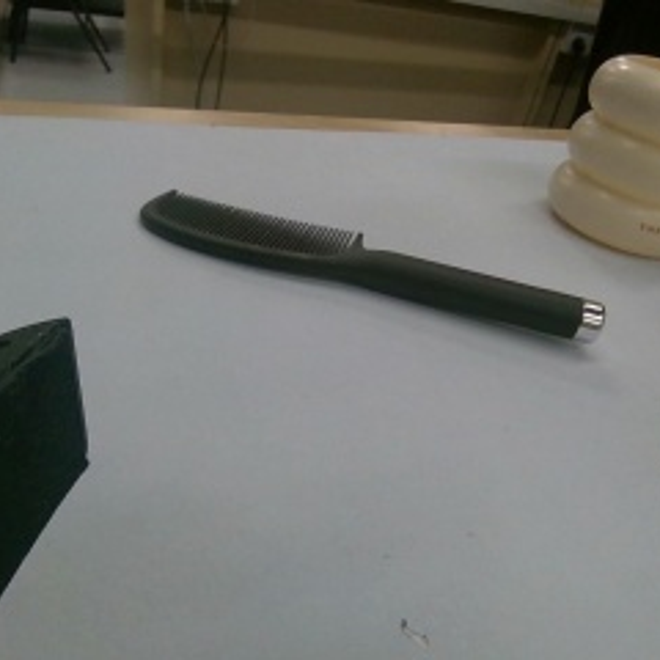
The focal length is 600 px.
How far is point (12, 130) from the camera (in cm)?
35.4
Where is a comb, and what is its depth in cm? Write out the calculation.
Position in the image: (314, 251)
Edges: (141, 209), (604, 320)
Size in the image = sqrt((604 - 141)**2 + (320 - 209)**2) = 476 px
Physical size ~ 21.8 cm
Distance from the camera = focal length * physical size / size in the image = 600 * 21.8 / 476 = 27.5 cm
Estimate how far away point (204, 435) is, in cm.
18.7
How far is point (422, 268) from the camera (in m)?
0.27
